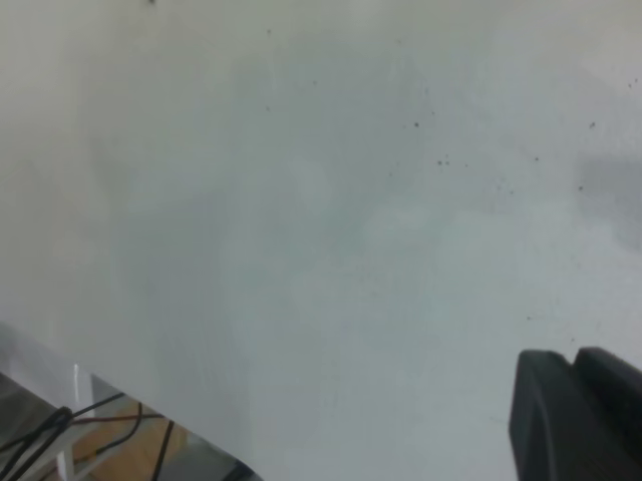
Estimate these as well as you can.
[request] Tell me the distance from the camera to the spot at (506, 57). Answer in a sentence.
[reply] The depth of the spot at (506, 57) is 202 mm.
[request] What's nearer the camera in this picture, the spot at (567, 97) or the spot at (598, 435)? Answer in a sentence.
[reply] In the depth comparison of the spot at (567, 97) and the spot at (598, 435), the closer one is the spot at (598, 435).
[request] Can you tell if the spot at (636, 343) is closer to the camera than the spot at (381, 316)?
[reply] yep
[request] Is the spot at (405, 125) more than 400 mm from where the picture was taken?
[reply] nope
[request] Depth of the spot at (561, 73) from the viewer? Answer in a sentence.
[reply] Along the camera's viewing axis, the spot at (561, 73) is 195 mm out.
